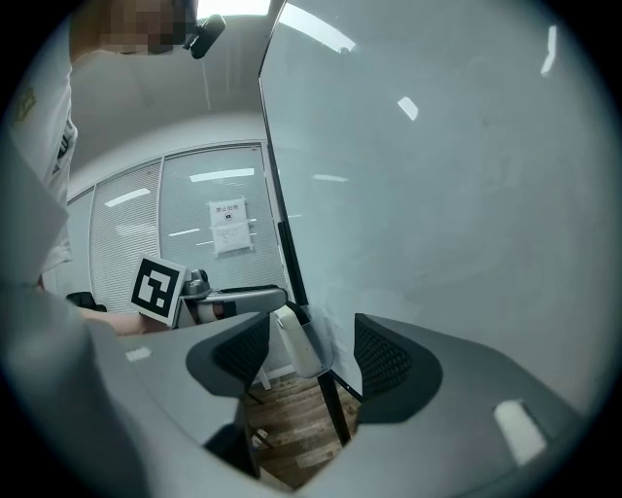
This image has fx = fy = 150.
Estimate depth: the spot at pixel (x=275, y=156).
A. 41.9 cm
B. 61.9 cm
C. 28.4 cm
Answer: C
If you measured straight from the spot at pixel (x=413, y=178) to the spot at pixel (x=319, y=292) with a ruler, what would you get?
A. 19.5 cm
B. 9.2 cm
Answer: A
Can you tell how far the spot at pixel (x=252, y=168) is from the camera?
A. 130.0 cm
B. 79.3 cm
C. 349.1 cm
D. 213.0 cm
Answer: A
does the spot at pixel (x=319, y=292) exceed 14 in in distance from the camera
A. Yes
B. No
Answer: B
